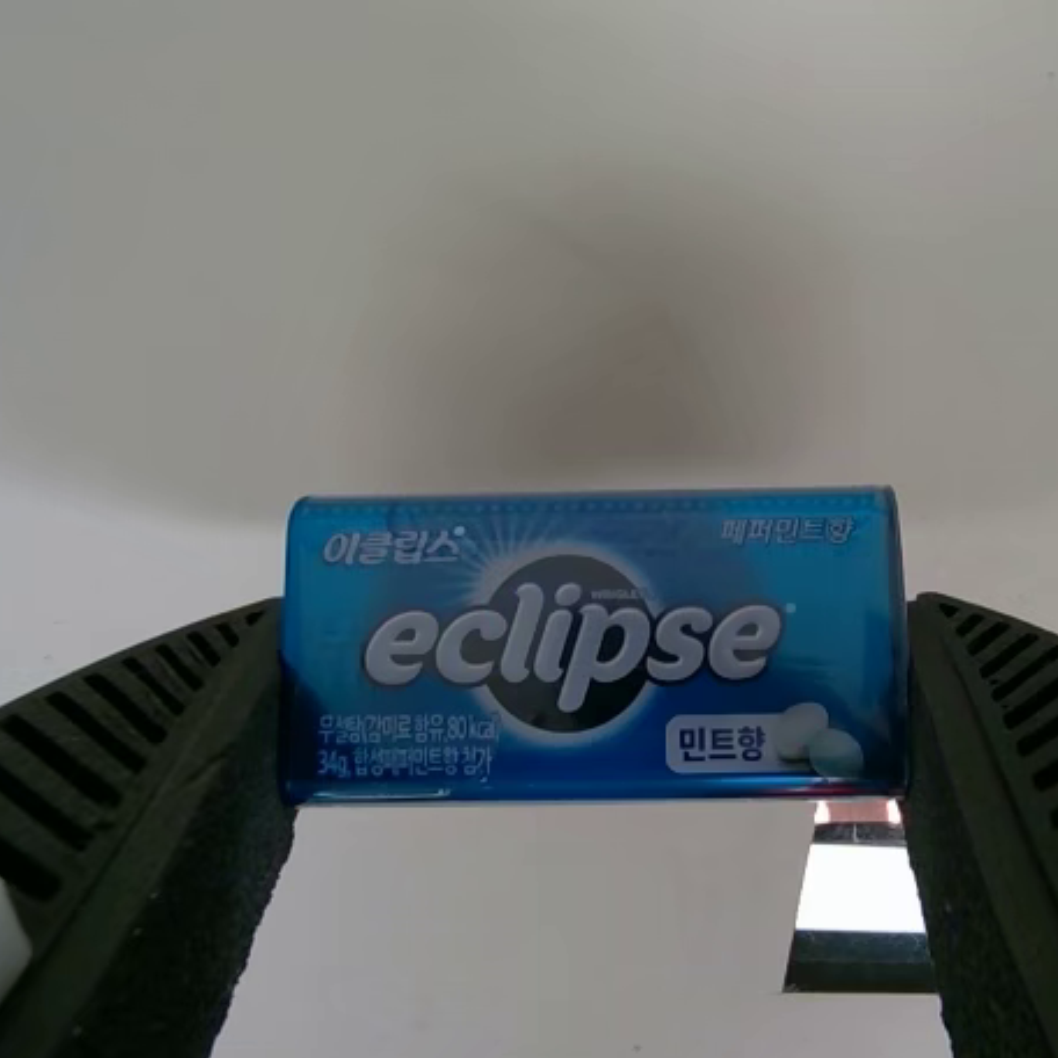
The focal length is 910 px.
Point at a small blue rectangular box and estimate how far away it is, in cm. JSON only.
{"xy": [632, 643], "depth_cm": 10.5}
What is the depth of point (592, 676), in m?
0.10
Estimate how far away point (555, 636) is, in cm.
10.5
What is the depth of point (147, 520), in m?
0.15
